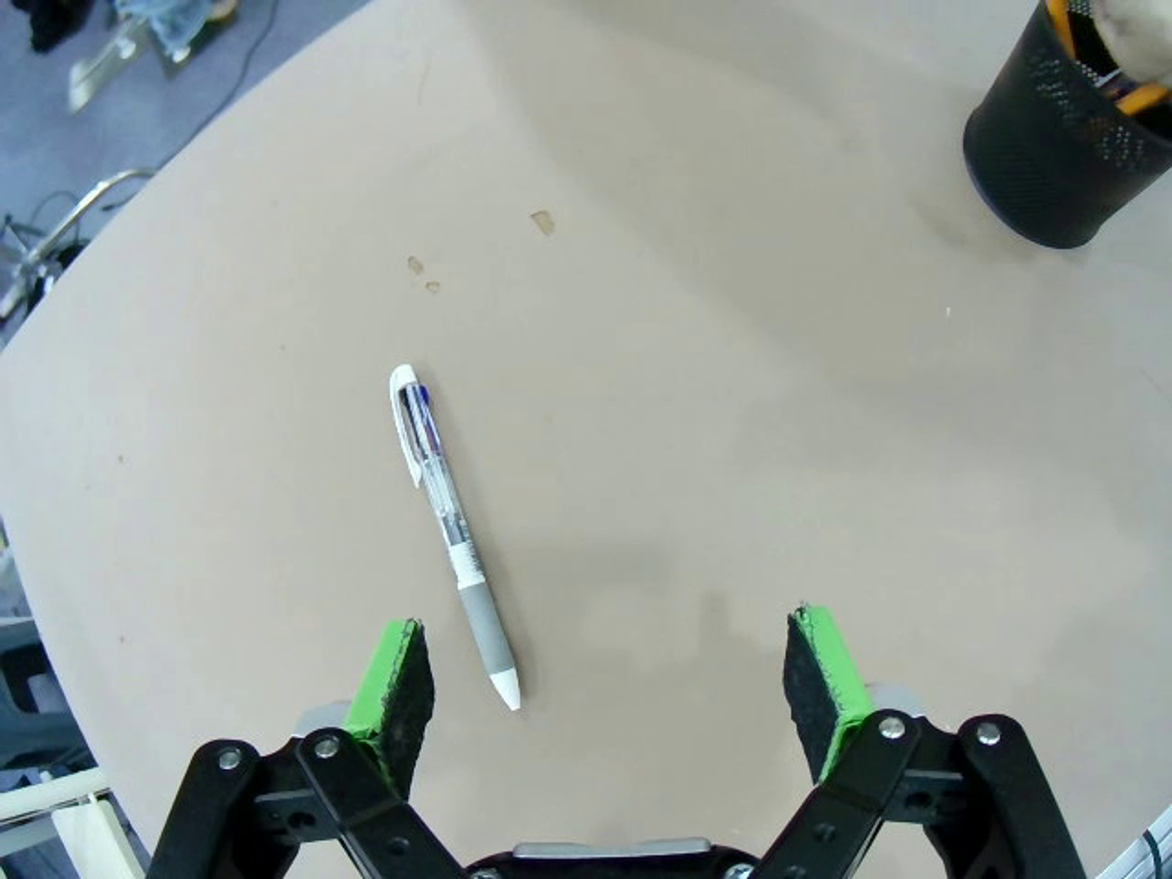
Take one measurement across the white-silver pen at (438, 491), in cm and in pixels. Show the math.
Actual size ≈ 14.2 cm
Edges: (397, 366), (509, 709)
Apparent size = √((509 − 397)² + (709 − 366)²) = 361 px
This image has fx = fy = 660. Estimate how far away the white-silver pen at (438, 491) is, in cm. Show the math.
Depth = focal length × actual size ÷ apparent size = 660 × 14.2 ÷ 361 = 26.0 cm
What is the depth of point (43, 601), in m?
0.28
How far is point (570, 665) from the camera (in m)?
0.24
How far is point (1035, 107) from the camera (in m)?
0.17
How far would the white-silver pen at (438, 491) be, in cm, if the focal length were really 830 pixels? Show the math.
Depth = focal length × actual size ÷ apparent size = 830 × 14.2 ÷ 361 = 32.6 cm
